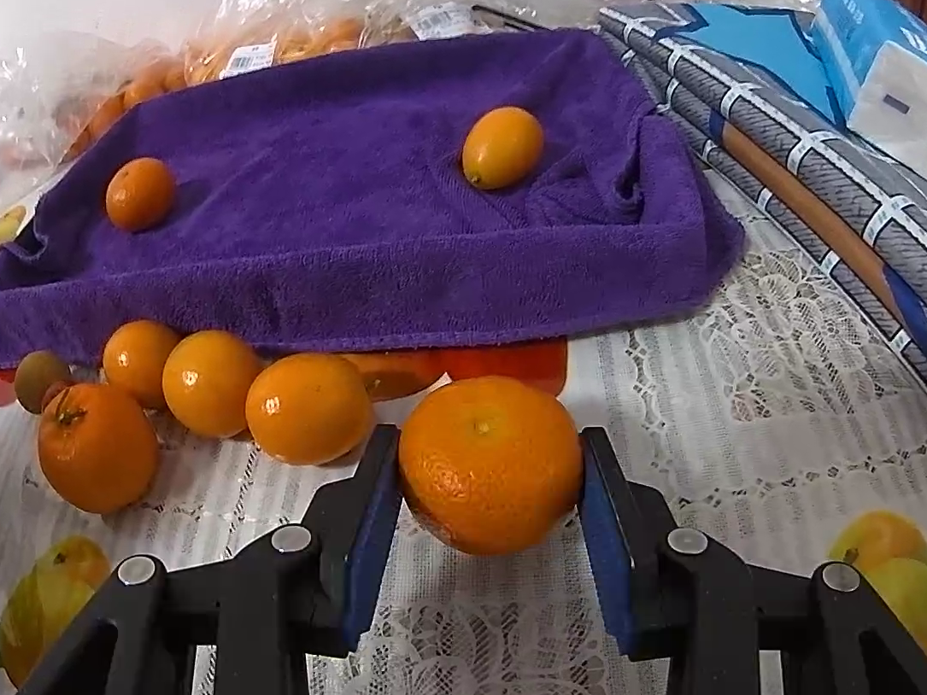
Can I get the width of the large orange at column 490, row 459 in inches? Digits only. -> 1.5
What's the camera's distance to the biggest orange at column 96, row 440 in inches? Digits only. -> 4.6
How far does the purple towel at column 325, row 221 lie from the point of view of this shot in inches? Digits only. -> 8.7
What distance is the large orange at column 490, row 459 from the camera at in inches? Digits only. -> 3.9
